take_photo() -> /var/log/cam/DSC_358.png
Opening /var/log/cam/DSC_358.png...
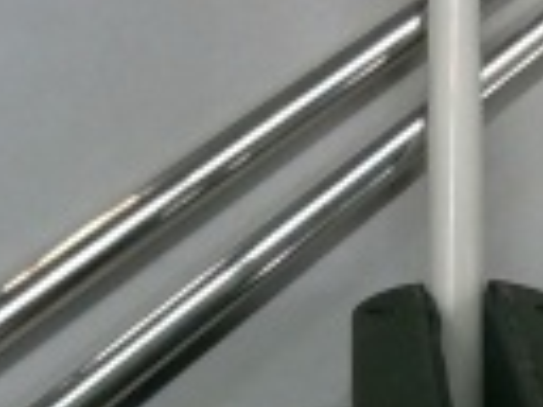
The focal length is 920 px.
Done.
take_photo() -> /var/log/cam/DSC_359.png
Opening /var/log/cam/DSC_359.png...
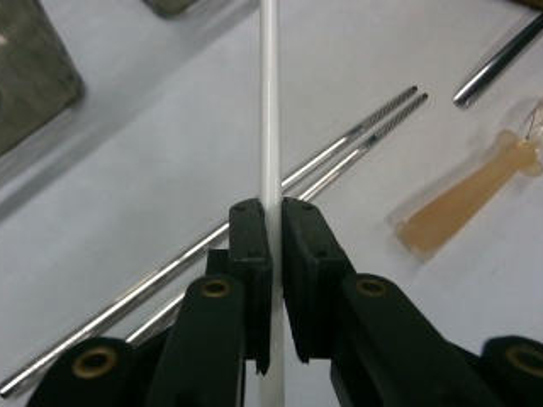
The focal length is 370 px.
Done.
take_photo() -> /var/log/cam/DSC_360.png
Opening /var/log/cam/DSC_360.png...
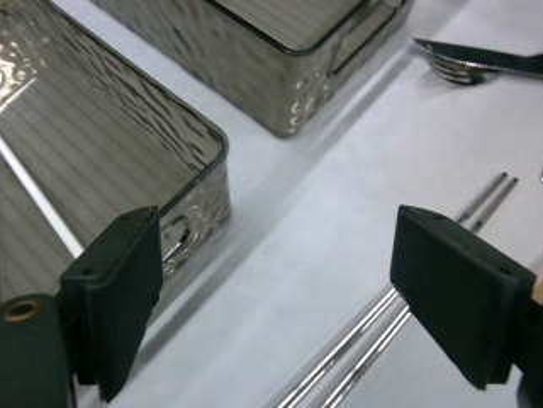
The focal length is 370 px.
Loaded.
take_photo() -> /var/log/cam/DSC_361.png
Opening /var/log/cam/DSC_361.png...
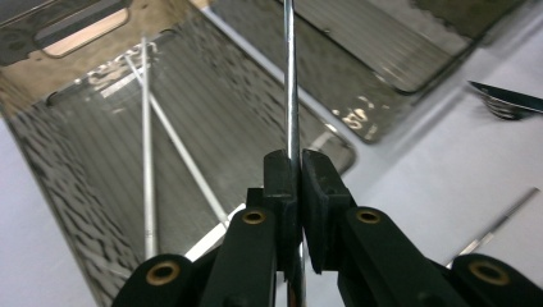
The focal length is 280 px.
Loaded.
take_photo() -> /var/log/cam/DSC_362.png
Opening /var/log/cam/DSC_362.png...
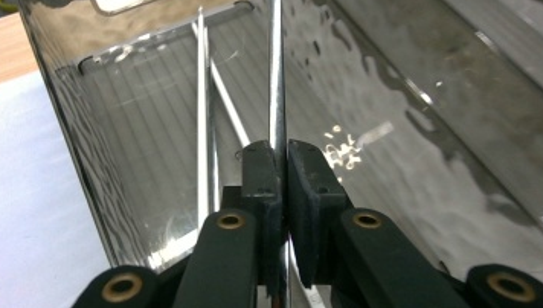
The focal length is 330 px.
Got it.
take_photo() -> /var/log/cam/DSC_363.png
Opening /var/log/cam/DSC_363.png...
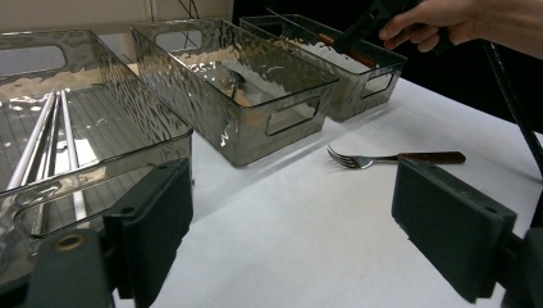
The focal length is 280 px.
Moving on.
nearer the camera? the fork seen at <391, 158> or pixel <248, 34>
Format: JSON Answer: {"value": "fork seen at <391, 158>"}
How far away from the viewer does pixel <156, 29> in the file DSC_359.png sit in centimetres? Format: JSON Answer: {"value_cm": 19.4}
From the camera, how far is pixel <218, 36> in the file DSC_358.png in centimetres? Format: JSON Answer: {"value_cm": 12.5}
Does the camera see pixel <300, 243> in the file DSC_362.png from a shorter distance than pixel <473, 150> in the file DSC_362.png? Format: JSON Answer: {"value": true}
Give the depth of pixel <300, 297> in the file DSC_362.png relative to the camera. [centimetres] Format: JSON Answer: {"value_cm": 18.5}
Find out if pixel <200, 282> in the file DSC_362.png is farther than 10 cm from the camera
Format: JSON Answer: {"value": false}
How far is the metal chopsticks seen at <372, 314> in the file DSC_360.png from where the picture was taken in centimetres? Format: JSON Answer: {"value_cm": 20.5}
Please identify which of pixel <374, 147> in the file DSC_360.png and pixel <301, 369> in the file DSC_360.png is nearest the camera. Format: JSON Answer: {"value": "pixel <301, 369> in the file DSC_360.png"}
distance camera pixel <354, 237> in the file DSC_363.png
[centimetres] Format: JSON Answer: {"value_cm": 25.4}
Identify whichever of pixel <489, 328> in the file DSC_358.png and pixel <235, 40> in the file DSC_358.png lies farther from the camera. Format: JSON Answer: {"value": "pixel <235, 40> in the file DSC_358.png"}
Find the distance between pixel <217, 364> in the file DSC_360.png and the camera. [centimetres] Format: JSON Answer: {"value_cm": 19.1}
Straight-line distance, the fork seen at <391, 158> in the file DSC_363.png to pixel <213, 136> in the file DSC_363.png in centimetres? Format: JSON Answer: {"value_cm": 22.1}
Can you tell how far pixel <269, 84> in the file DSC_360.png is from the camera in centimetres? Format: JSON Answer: {"value_cm": 20.4}
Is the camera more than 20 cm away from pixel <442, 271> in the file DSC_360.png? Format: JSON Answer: {"value": false}
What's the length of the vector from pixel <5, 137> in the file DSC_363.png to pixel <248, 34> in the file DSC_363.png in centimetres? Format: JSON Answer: {"value_cm": 32.8}
